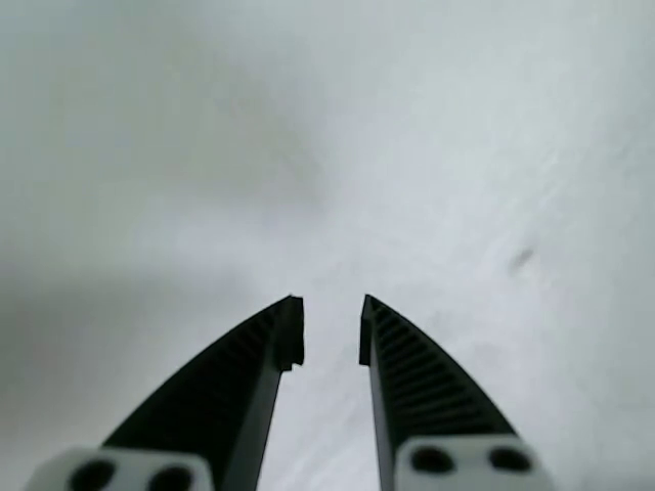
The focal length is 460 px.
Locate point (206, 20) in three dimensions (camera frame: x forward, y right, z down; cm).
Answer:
(16.2, -4.3, -7.8)

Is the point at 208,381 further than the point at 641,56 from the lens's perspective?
No

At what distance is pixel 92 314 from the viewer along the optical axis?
6.36 inches

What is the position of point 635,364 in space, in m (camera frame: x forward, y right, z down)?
(0.173, 0.115, 0.045)

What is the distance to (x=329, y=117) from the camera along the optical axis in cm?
16.5

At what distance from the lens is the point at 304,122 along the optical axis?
165 mm

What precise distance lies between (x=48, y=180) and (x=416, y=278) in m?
0.13

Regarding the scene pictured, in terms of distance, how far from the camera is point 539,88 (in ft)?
0.56

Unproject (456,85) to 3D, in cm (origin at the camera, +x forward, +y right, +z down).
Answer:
(16.8, 4.6, -5.8)

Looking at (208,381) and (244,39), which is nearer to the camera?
(208,381)

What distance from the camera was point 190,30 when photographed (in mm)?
162

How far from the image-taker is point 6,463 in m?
0.16

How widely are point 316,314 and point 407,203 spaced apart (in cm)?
5.2

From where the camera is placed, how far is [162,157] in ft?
0.53

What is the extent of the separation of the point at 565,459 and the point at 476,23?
0.16 meters

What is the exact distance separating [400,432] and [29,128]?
157 mm

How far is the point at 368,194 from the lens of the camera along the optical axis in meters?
0.17

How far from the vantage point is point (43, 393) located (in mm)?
161

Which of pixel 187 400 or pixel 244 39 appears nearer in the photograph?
pixel 187 400

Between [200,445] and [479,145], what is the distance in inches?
5.39

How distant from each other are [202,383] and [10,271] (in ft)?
0.35
